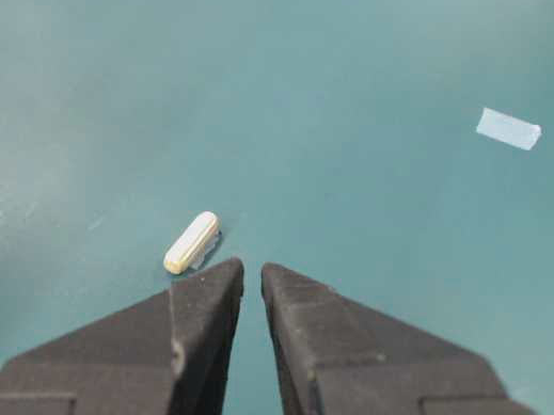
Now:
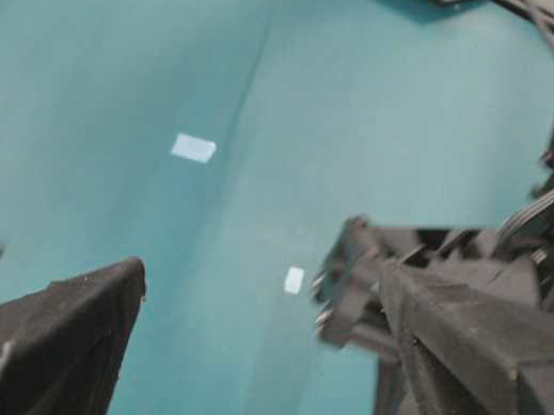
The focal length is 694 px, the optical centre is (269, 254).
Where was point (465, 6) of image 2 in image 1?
out of view
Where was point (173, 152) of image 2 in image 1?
[477, 131]
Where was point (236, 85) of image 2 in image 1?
out of view
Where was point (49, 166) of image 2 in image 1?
[297, 129]
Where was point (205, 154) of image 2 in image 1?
[526, 138]
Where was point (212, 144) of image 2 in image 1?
[536, 128]
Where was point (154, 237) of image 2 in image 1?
[463, 247]
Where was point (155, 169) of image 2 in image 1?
[455, 150]
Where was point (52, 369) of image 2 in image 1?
on the gripper
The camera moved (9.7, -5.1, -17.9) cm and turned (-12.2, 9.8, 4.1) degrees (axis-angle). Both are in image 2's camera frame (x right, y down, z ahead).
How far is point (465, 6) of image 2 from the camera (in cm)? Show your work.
In image 1: out of view, so can't triangulate
Estimated depth: about 62.2 cm
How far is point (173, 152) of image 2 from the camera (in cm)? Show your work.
In image 1: (477, 131)
Lens distortion: small
With the camera's turn undone = (477, 131) rotated by (12.2, -9.8, -4.1) degrees = (347, -34)
Disparity in y = -34 - 152 = -186 px
Pixels from centre = -34 - 254 = -288 px
Depth = (focal length * move down - pixels from centre * move ahead) / disparity = (694 * (-5.1) - (-288) * (-17.9)) / (-186) = (-3539.4 - 5155.2) / (-186) = -8694.6 / (-186) = 46.7 cm
